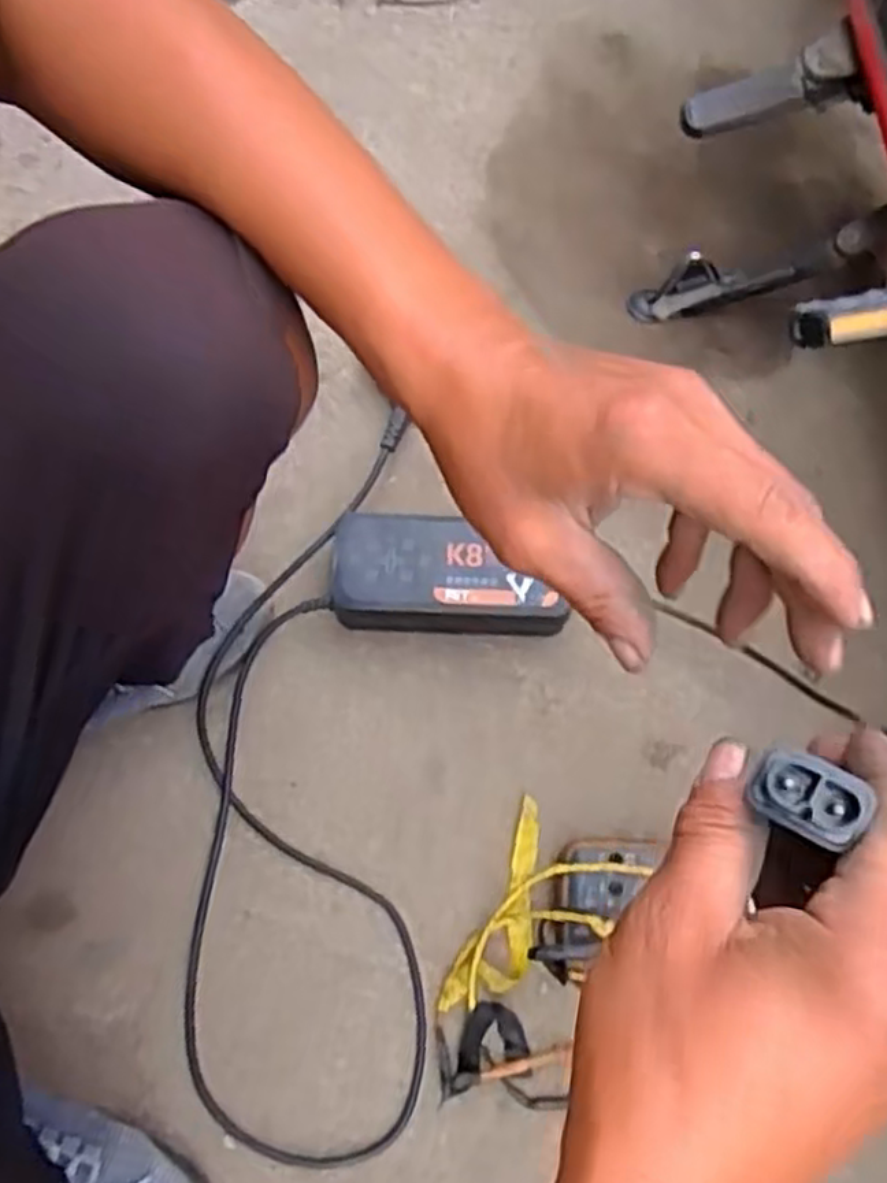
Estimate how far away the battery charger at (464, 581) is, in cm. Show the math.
Edge pixels: (328, 595), (569, 606)
True span ~ 18.5 cm
Span in pixels = sqrt((569 - 328)**2 + (606 - 595)**2) = 241 px
Focal length ~ 930 px
Distance = focal length * true span / span in pixels = 930 * 18.5 / 241 = 71.4 cm
